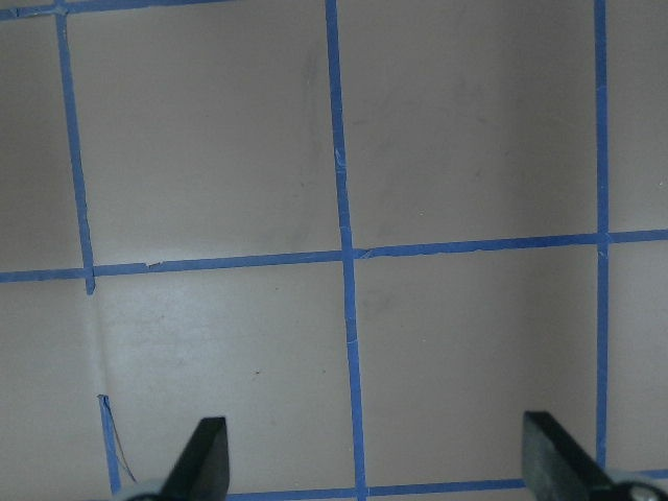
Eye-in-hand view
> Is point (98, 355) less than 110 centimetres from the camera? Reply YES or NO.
YES
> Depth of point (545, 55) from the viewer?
about 43.3 centimetres
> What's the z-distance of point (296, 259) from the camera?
about 45.8 centimetres
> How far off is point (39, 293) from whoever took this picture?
about 46.6 centimetres
